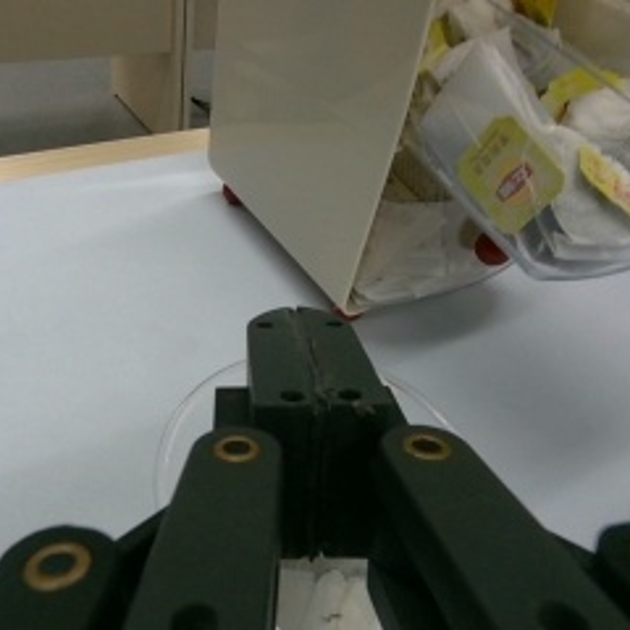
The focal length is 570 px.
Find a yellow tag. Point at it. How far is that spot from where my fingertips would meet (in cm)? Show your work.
Where the fingertips would meet: at (298, 353), depth: about 11.4 cm
Yellow tag: at (510, 174), depth: about 18.3 cm
Forward = object depth - fingertip depth = 18.3 - 11.4 = 6.9 cm
Right of the fingertips: about 7.4 cm
Down from the fingertips: about -5.3 cm
Total distance = sqrt(forward^2 + right^2 + down^2) = sqrt(6.9^2 + 7.4^2 + (-5.3)^2) = 11.4 cm
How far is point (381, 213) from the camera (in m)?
0.252
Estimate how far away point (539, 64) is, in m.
0.229
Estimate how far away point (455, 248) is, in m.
0.275
